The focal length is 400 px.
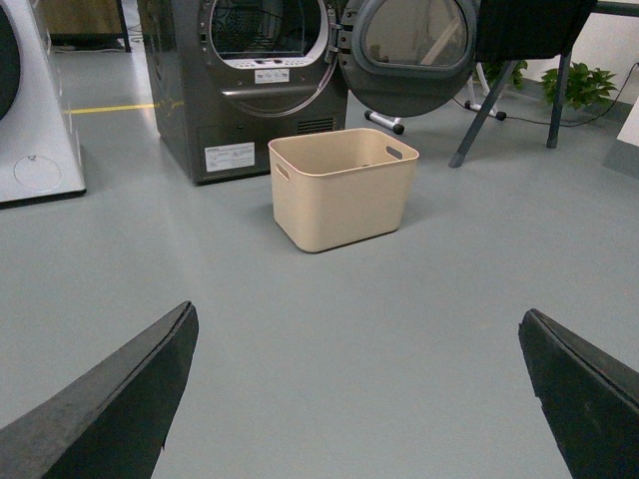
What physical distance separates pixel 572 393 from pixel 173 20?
1282 millimetres

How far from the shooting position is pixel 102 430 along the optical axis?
2.53 inches

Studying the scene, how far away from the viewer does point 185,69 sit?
1.156 metres

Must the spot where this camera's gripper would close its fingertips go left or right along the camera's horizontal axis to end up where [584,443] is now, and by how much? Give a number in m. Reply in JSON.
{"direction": "right", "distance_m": 0.043}

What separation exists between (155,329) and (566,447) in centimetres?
9.3

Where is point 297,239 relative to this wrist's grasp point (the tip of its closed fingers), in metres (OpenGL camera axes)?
(-0.071, 0.034, -0.999)

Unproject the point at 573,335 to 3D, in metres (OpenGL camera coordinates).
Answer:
(0.057, -0.020, -0.088)

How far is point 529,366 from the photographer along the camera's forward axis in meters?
0.098

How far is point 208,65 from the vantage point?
3.872 ft

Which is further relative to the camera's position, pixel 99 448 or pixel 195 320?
pixel 195 320

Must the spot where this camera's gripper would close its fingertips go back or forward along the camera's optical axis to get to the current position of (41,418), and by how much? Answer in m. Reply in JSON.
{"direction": "back", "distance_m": 0.040}

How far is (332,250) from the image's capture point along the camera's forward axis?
1106 mm

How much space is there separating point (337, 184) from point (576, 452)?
941mm

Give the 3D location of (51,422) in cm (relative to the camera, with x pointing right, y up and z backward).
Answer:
(-4.1, -2.7, -6.1)

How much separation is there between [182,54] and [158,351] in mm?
1251

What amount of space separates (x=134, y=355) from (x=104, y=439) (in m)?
0.016

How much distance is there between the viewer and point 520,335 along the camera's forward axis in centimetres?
10.0

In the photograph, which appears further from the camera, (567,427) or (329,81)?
(329,81)

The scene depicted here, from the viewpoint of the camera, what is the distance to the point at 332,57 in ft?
4.428

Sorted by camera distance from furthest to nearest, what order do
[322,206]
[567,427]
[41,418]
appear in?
1. [322,206]
2. [567,427]
3. [41,418]

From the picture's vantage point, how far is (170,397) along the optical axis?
0.087 m

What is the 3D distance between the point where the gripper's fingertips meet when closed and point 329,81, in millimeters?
1418

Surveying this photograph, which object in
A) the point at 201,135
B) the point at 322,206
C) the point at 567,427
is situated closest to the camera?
the point at 567,427

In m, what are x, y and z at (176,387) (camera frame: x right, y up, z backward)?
(-0.032, -0.032, -0.090)

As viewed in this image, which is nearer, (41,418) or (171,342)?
(41,418)

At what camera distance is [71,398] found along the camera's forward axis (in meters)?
0.066
